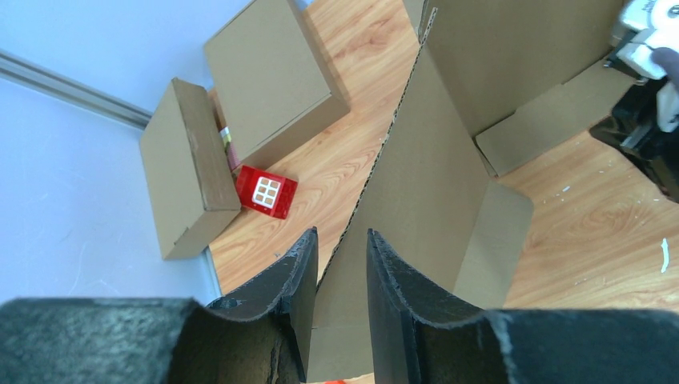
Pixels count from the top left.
The side of the image the red block at (265, 190) must move toward to reach the cardboard at (451, 219) is the right.
Distance to the camera of the cardboard at (451, 219), compared with the red block at (265, 190): closer.
To avoid the box at (191, 188), the gripper should sidestep right.
Compared with the box at (191, 188), the cardboard at (451, 219) is, in distance from the camera, closer.
